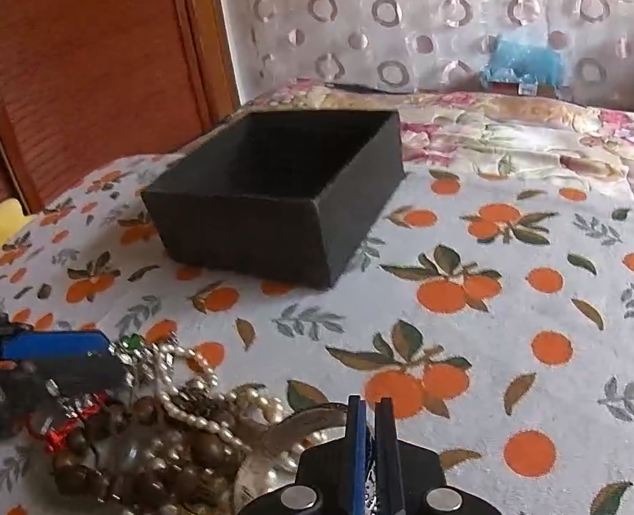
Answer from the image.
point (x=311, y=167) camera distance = 33.6 cm
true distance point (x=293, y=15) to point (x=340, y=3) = 26.3 cm
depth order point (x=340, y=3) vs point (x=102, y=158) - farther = point (x=340, y=3)
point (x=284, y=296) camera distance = 24.3 cm
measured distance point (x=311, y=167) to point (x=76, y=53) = 96.0 cm
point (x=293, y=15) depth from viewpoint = 202.2 cm
